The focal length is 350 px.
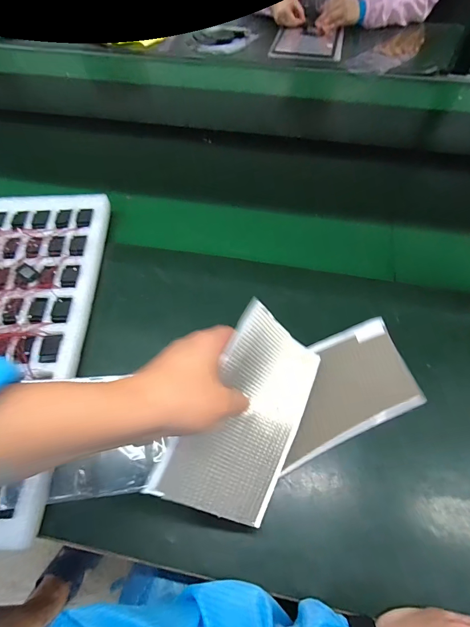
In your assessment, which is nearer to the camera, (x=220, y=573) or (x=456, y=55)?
(x=220, y=573)

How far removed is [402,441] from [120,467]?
1.047 ft

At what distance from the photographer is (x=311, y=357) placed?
367 mm

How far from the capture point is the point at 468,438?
405 mm

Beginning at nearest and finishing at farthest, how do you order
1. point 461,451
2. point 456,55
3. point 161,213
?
point 461,451 → point 161,213 → point 456,55

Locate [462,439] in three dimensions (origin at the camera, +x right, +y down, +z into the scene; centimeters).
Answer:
(26.4, 14.7, 40.1)

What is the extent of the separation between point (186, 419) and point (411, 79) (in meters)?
0.99

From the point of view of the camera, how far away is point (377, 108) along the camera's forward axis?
964 millimetres

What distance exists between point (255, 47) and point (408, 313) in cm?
89.5

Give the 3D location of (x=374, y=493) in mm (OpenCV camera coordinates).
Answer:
(150, 193, 372)

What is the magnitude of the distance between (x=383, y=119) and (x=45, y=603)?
1.54 meters

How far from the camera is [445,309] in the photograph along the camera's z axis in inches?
18.89

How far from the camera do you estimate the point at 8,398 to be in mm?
194

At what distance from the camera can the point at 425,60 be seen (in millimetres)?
1209

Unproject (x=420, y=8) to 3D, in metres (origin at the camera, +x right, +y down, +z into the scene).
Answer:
(0.534, -0.877, 0.995)

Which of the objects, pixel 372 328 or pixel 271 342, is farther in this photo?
pixel 372 328

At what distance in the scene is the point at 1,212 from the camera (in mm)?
565

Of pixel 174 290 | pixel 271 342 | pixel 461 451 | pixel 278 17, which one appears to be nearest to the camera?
pixel 271 342

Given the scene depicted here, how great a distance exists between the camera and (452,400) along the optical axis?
1.407 ft

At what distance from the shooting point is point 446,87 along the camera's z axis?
820mm

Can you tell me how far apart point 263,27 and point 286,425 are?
116.7cm

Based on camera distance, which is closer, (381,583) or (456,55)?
(381,583)

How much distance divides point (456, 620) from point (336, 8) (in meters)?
1.29
